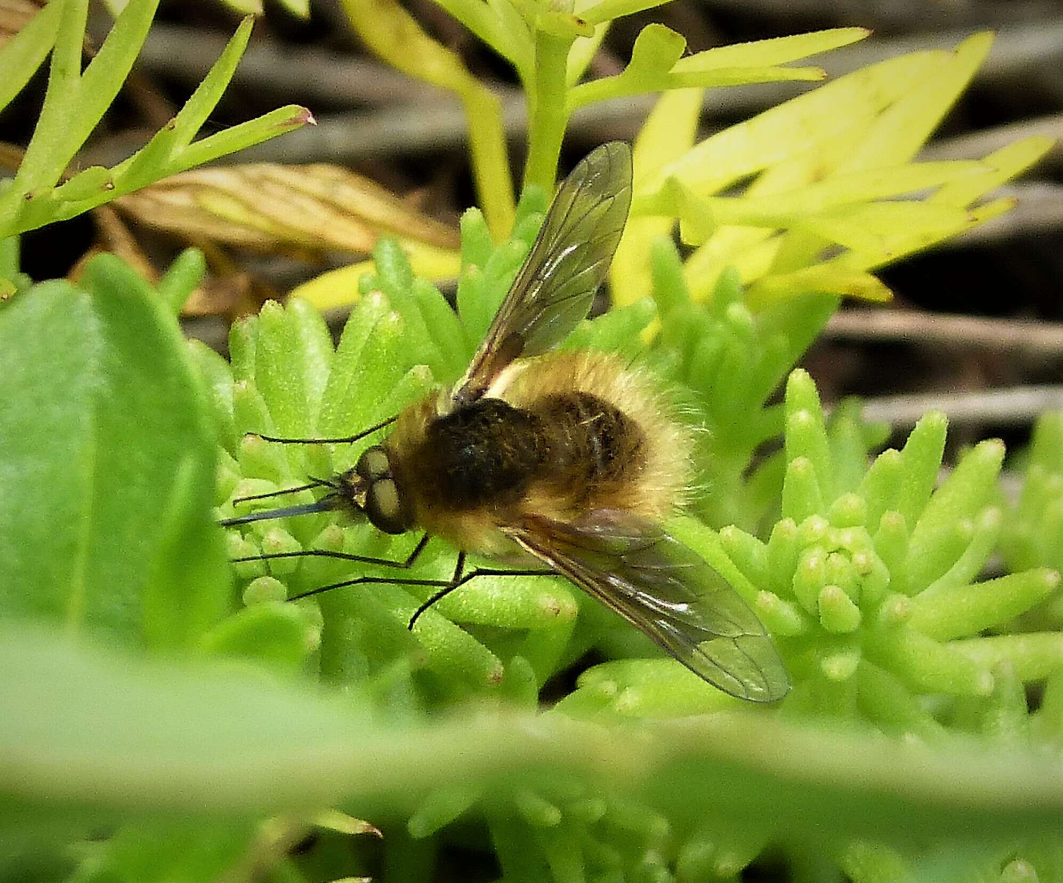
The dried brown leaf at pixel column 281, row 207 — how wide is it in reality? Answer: 0.1 inches
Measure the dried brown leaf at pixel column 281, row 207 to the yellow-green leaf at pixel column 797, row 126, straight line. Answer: 0.7 inches
